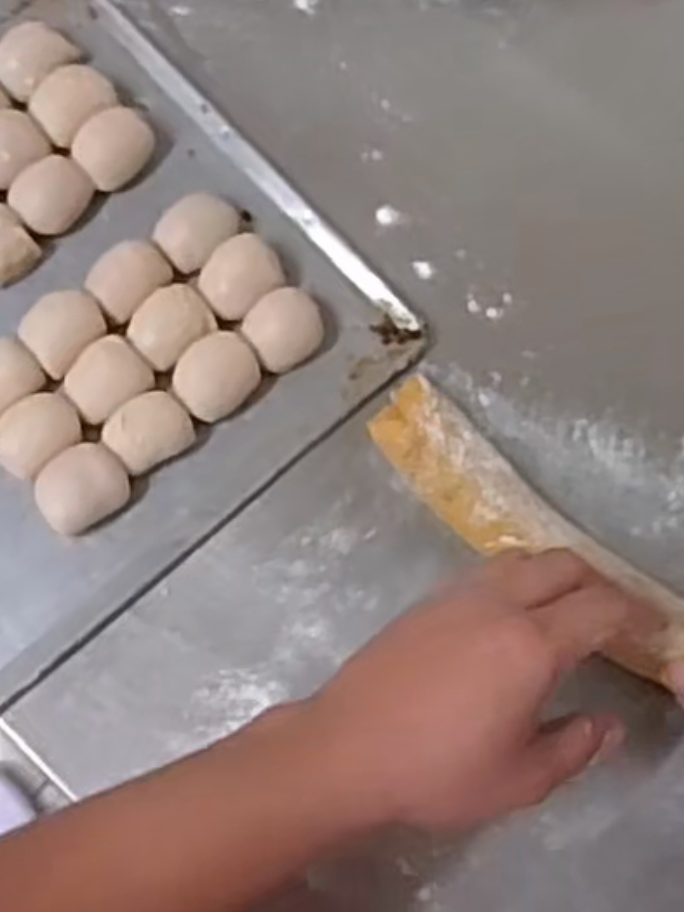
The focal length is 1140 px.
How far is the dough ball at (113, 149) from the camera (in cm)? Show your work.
Endpoints: (83, 170), (147, 120)
Real size: about 4.6 cm
Apparent size = sqrt((147 - 83)^2 + (170 - 120)^2) = 81 px
Depth = focal length * real size / apparent size = 1140 * 4.6 / 81 = 64.7 cm
